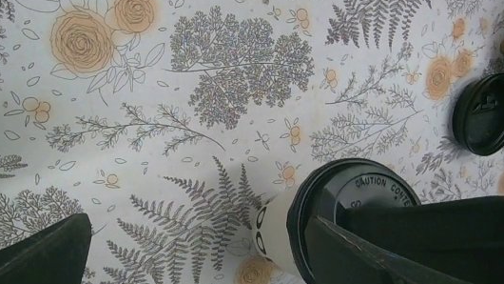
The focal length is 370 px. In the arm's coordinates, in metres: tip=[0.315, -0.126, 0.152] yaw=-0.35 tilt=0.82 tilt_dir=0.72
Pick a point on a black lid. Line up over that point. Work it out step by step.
Black lid: at (482, 118)
Going straight down, the gripper lands at: (115, 174)
Offset right in the image ≈ 0.421 m
Offset up in the image ≈ 0.040 m
Image right, in the arm's axes = (cos(yaw), sin(yaw)) = (cos(-0.35), sin(-0.35)) = (0.939, -0.343)
Image up, in the arm's axes = (-sin(yaw), cos(yaw)) = (0.343, 0.939)
Move = offset right × image right + offset up × image up = 0.421 × (0.939, -0.343) + 0.040 × (0.343, 0.939) = (0.409, -0.107) m
New position = tip + move = (0.315, -0.126) + (0.409, -0.107) = (0.724, -0.233) m
Distance to move = √(0.409² + (-0.107)²) = 0.423 m
Lined up before the move (within 0.02 m)? 0.423 ≥ 0.02, so no
